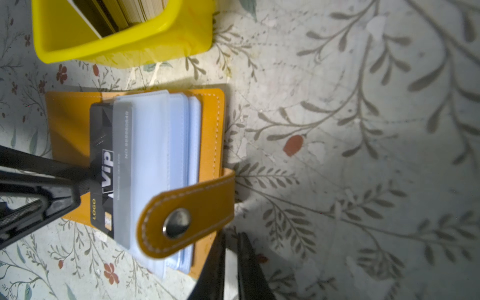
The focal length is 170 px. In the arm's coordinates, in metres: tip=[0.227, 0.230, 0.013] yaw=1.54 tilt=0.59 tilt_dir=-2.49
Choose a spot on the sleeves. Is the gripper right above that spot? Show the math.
Sleeves: pixel (153, 145)
Spot straight below the gripper: (232, 239)
Offset right in the picture ≈ -0.043 m
Offset up in the picture ≈ 0.051 m
Picture right, in the arm's axes = (cos(yaw), sin(yaw)) = (cos(1.54), sin(1.54)) = (0.031, 1.000)
Picture up, in the arm's axes = (-sin(yaw), cos(yaw)) = (-1.000, 0.031)
Move = offset right * picture right + offset up * picture up = -0.043 * (0.031, 1.000) + 0.051 * (-1.000, 0.031) = (-0.052, -0.041) m
Target = tip + move = (0.227, 0.230) + (-0.052, -0.041) = (0.175, 0.189) m
Distance to move = sqrt((-0.052)^2 + (-0.041)^2) = 0.066 m
Lined up (within 0.02 m)? 0.066 >= 0.02, so no
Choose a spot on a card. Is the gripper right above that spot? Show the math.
Card: pixel (100, 130)
Spot straight below the gripper: (232, 239)
Offset right in the picture ≈ -0.091 m
Offset up in the picture ≈ 0.060 m
Picture right, in the arm's axes = (cos(yaw), sin(yaw)) = (cos(1.54), sin(1.54)) = (0.031, 1.000)
Picture up, in the arm's axes = (-sin(yaw), cos(yaw)) = (-1.000, 0.031)
Move = offset right * picture right + offset up * picture up = -0.091 * (0.031, 1.000) + 0.060 * (-1.000, 0.031) = (-0.063, -0.089) m
Target = tip + move = (0.227, 0.230) + (-0.063, -0.089) = (0.164, 0.141) m
Distance to move = sqrt((-0.063)^2 + (-0.089)^2) = 0.109 m
Lined up (within 0.02 m)? 0.109 >= 0.02, so no
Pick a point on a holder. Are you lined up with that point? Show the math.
Holder: pixel (207, 124)
Spot straight below the gripper: (232, 239)
Offset right in the picture ≈ -0.011 m
Offset up in the picture ≈ 0.062 m
Picture right, in the arm's axes = (cos(yaw), sin(yaw)) = (cos(1.54), sin(1.54)) = (0.031, 1.000)
Picture up, in the arm's axes = (-sin(yaw), cos(yaw)) = (-1.000, 0.031)
Move = offset right * picture right + offset up * picture up = -0.011 * (0.031, 1.000) + 0.062 * (-1.000, 0.031) = (-0.062, -0.009) m
Target = tip + move = (0.227, 0.230) + (-0.062, -0.009) = (0.165, 0.221) m
Distance to move = sqrt((-0.062)^2 + (-0.009)^2) = 0.063 m
Lined up (within 0.02 m)? 0.063 >= 0.02, so no
